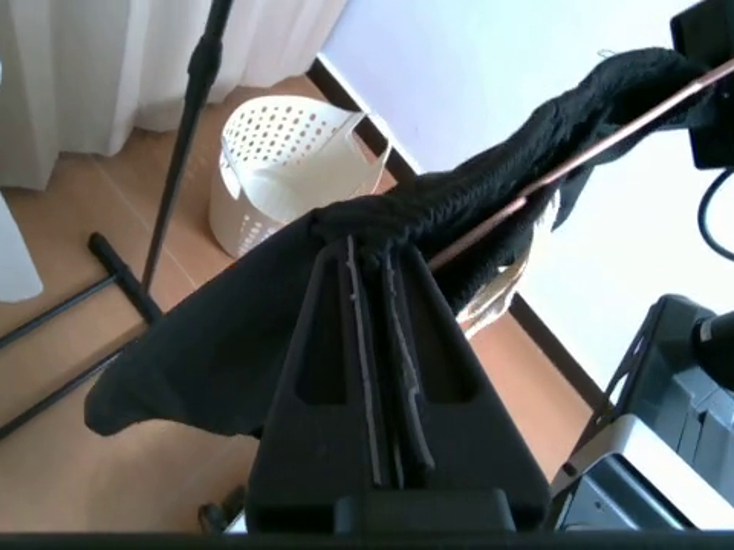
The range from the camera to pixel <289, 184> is 1.49 metres.
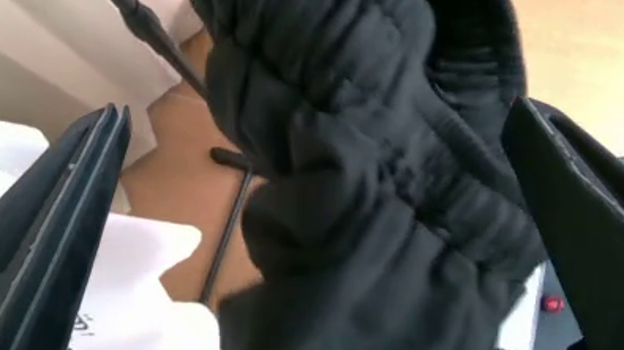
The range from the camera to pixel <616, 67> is 1.29 metres.
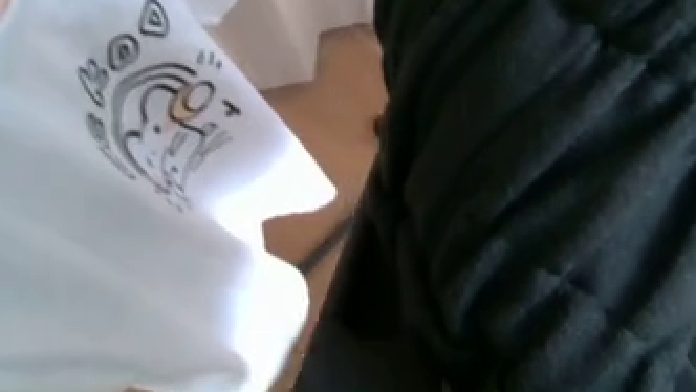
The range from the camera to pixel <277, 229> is 1.38 metres.
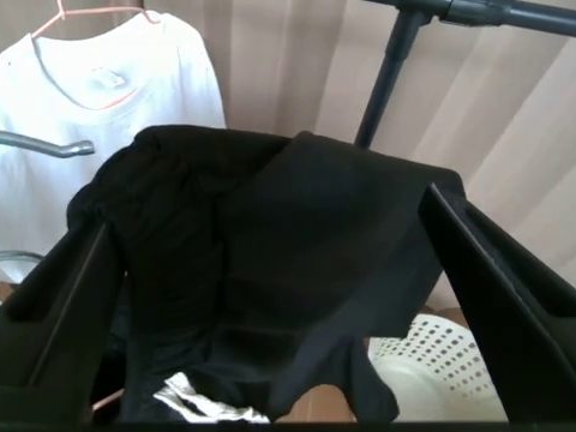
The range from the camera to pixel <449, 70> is 0.77 metres.
